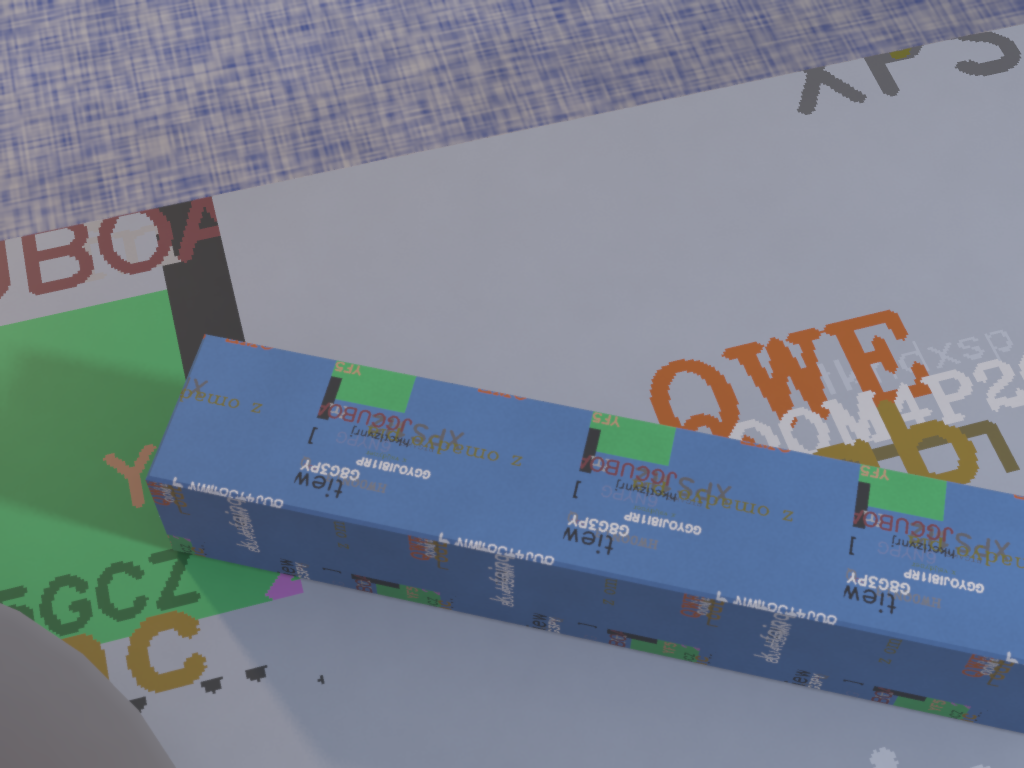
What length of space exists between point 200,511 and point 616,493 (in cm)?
9.4

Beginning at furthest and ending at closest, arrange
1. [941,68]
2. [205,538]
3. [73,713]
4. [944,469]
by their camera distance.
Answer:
[941,68], [944,469], [205,538], [73,713]

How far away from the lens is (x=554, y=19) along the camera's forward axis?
4.670 feet

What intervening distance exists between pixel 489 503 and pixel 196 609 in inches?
3.11

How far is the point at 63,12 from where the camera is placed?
1.426 metres

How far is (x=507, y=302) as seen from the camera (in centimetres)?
42.0

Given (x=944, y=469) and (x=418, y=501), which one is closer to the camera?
(x=418, y=501)

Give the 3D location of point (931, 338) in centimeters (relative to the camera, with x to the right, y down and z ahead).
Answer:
(11.1, -1.2, 41.4)

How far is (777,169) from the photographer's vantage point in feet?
1.460

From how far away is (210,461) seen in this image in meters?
0.351

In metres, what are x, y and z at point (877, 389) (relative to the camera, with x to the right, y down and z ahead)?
(0.094, 0.001, 0.405)

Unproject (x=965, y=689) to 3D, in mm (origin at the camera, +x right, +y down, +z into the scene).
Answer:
(99, 67, 343)

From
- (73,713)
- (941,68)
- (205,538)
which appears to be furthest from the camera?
(941,68)

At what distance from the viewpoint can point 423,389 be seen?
1.187 feet

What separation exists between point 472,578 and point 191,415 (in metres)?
0.074

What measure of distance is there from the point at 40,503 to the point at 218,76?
1051 mm

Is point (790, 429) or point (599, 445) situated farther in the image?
point (790, 429)

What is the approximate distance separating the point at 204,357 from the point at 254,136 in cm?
101.3

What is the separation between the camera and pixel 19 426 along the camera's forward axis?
1.307ft

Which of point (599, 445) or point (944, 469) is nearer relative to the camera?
point (599, 445)

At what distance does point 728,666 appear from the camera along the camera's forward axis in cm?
36.1

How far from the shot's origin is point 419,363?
1.343ft

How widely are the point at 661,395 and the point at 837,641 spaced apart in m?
0.090
